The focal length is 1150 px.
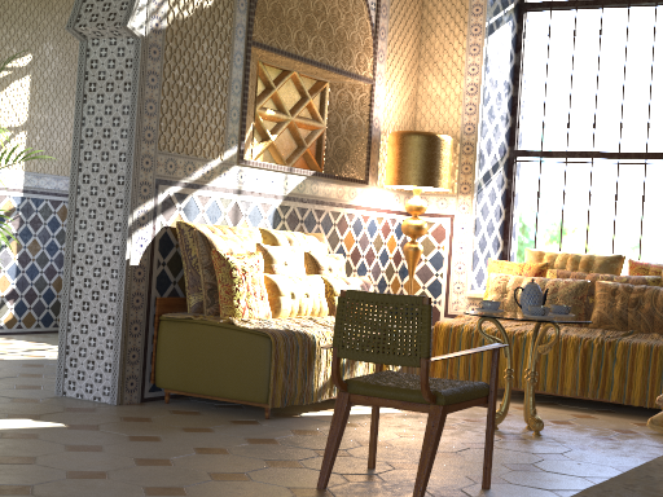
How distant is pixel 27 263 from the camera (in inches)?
614

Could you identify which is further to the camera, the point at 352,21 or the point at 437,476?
the point at 352,21

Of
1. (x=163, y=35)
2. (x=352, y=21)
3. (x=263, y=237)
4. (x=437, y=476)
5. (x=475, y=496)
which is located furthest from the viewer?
(x=352, y=21)

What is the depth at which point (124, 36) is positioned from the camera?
976cm

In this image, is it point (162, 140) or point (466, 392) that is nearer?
point (466, 392)

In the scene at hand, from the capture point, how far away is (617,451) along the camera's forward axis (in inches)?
353

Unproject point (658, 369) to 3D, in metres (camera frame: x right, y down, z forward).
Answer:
(3.16, 1.17, 10.95)

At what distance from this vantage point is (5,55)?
15.0m

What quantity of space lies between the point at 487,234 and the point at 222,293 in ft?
16.5

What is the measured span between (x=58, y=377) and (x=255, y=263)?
1.95m

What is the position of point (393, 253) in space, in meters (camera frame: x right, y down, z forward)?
(0.74, 0.05, 13.67)

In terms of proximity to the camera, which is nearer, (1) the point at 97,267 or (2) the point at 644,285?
(1) the point at 97,267

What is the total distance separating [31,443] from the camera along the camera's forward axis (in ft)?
25.6

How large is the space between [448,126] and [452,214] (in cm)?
106

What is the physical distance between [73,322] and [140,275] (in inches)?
28.8

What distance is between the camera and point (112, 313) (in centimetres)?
976

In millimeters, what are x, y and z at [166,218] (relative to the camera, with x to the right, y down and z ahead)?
(-1445, -268, 10136)

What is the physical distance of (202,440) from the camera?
27.2ft

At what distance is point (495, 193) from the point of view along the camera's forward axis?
14.0 meters

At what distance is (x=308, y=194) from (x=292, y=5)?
1946 millimetres

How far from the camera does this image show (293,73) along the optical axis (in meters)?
12.1

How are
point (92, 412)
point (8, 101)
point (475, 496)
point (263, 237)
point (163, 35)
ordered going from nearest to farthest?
point (475, 496) < point (92, 412) < point (163, 35) < point (263, 237) < point (8, 101)

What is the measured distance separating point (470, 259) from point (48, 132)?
20.3 ft
